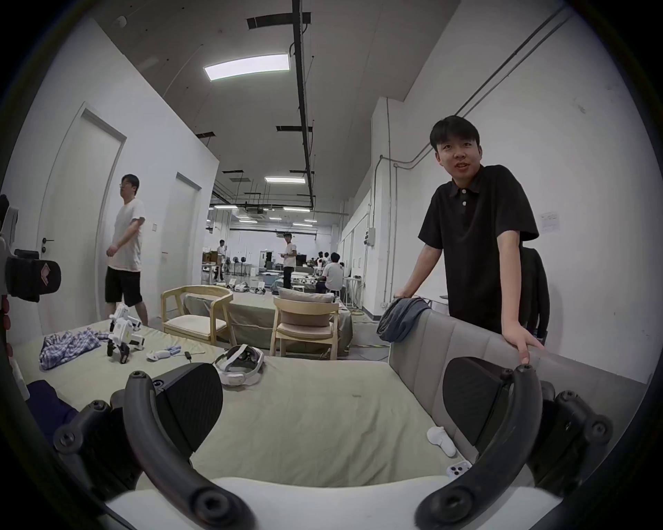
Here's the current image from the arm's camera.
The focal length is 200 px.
Question: Determine whether point (302, 246) is located at a distance greater than 300 centimetres from the camera. Yes or no?
Answer: yes

Question: How far away does point (325, 192) sit from the point where this was shot in cm? Round it. Say it as you would aloud.
Answer: eight hundred nine centimetres

Question: How far apart are point (325, 192) and point (252, 323) in real space, point to point in cm? Round it. Say it as you would aloud.
Answer: seven hundred twenty-three centimetres

Question: What's nearer the camera in this picture, point (252, 323) or point (408, 333)?
Answer: point (408, 333)

Question: How far does the camera sit from point (292, 150) in cm? Round it. Say it as you would aloud.
Answer: six hundred thirty-four centimetres

Question: Distance of point (299, 162) from the lens in cm? Round it. Say it as you would aloud.
Answer: seven hundred twenty centimetres

